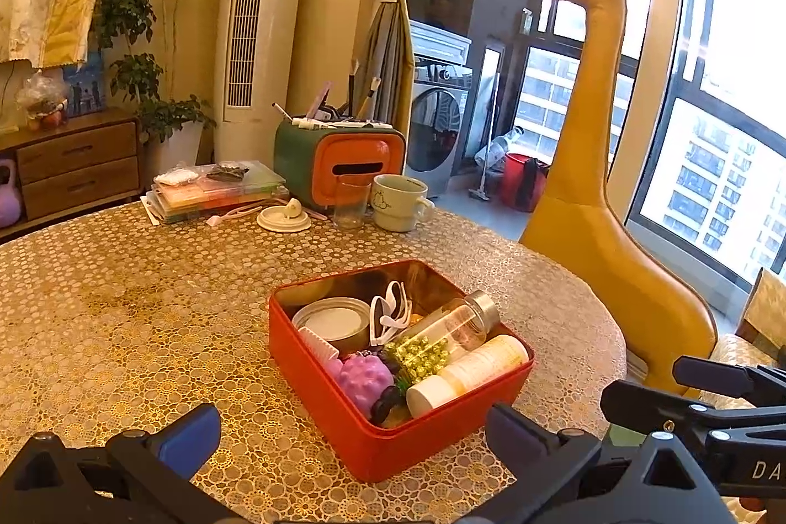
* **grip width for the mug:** 100 mm
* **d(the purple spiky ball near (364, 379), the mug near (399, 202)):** 387 mm
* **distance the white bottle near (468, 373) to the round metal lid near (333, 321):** 138 mm
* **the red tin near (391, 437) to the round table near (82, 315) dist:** 366 mm
